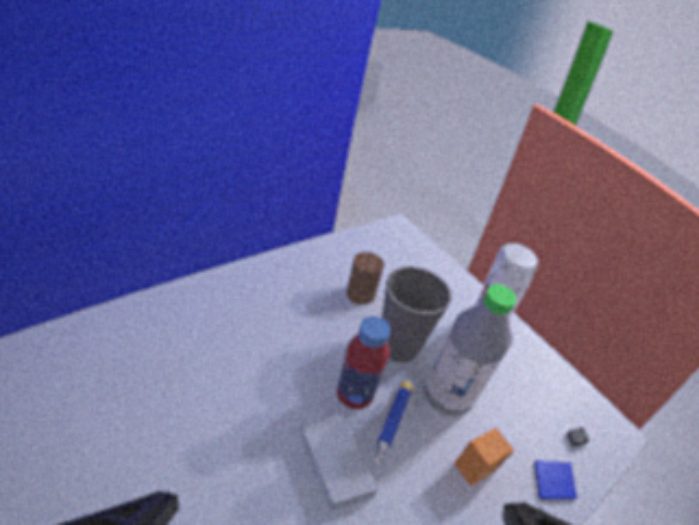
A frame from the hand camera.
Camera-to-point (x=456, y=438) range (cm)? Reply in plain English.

The distance between the lens and point (x=456, y=438) is 51.0 cm.

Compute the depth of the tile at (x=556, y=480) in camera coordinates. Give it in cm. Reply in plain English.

The tile at (x=556, y=480) is at a depth of 47.3 cm.

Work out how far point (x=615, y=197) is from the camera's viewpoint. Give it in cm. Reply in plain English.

Point (x=615, y=197) lies at roughly 80.4 cm from the camera.

